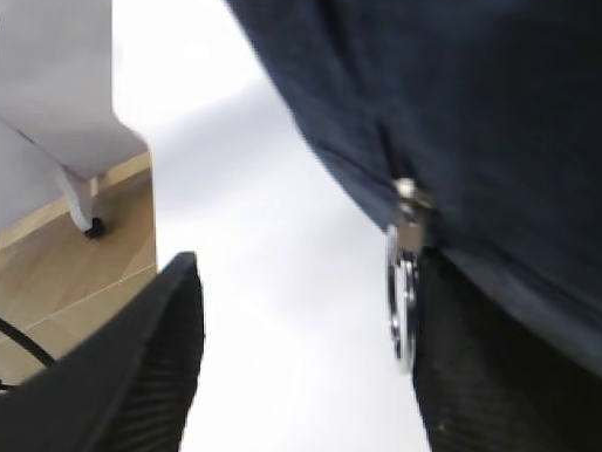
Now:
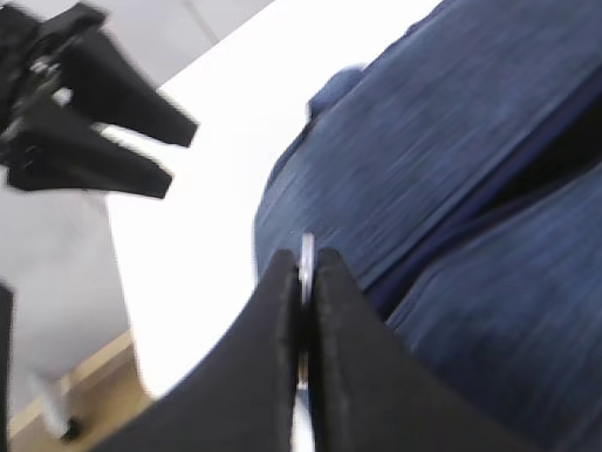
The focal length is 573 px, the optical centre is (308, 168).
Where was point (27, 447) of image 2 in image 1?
[51, 240]
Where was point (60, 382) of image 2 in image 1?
[89, 183]
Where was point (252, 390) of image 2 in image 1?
on the gripper
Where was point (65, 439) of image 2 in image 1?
[88, 234]
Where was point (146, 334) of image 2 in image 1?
[125, 66]
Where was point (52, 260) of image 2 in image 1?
[84, 55]
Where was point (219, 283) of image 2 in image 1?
[219, 17]
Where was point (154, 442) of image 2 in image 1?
on the gripper
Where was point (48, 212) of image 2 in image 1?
[83, 0]
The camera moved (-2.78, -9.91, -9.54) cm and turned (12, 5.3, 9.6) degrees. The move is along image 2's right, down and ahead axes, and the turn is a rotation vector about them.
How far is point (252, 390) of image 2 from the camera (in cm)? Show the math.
In image 1: it moves with the camera, so can't triangulate
Depth ≈ 7.1 cm
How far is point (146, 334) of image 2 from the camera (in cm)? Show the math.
In image 1: (125, 66)
Lens distortion: small
Corrected for the turn = (125, 66) rotated by (-12, -5.3, -9.6) degrees = (62, 222)
Shift in y = 222 − 334 = -112 px
Pixels from centre = 222 − 168 = 54 px
Depth = (focal length × move down − pixels from centre × move ahead) ÷ shift = (573 × (-9.91) − 54 × (-9.54)) ÷ (-112) = (-5678.43 − (-515.16)) ÷ (-112) = -5163.27 ÷ (-112) = 46.1 cm
